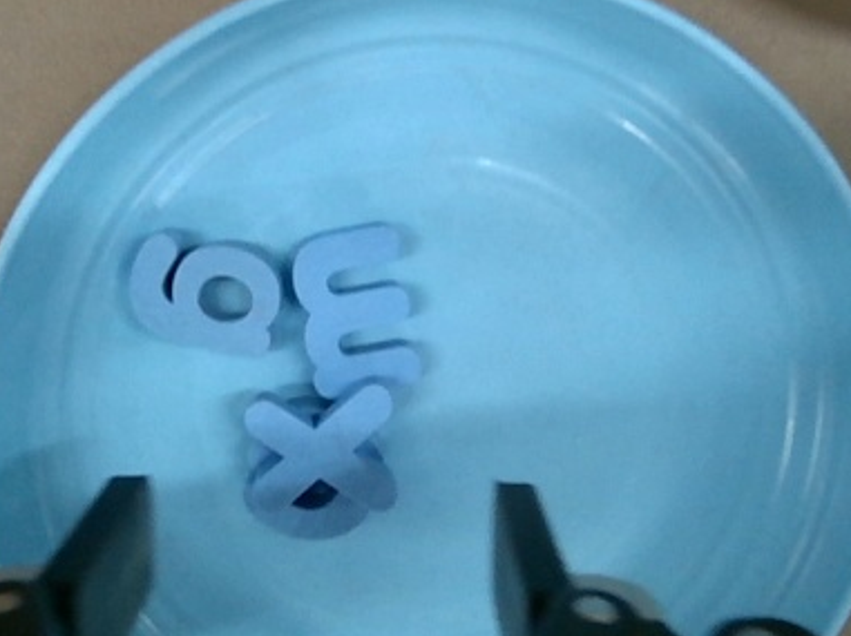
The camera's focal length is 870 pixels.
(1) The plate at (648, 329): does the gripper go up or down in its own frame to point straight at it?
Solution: Shift up.
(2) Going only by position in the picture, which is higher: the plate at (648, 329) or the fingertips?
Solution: In the picture, the plate at (648, 329) appears higher than the fingertips.
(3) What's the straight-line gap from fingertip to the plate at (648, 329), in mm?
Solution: 89 mm, roughly.
